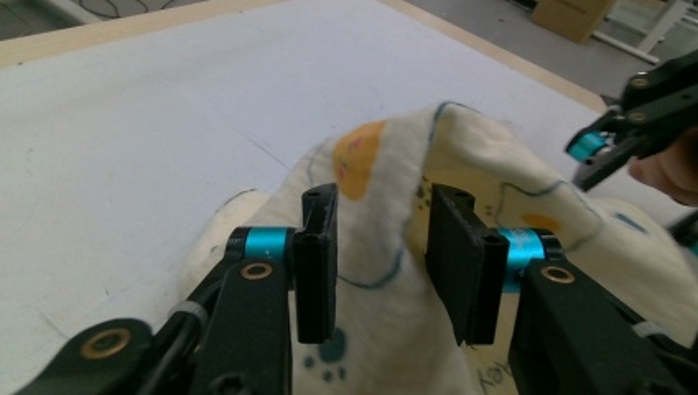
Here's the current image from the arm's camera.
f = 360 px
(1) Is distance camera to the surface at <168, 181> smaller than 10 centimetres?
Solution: No
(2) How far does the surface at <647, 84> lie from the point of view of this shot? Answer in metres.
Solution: Around 0.18 metres.
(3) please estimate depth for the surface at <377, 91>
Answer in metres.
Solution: The depth is 0.33 metres.
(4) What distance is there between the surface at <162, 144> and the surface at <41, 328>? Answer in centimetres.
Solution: Roughly 12 centimetres.
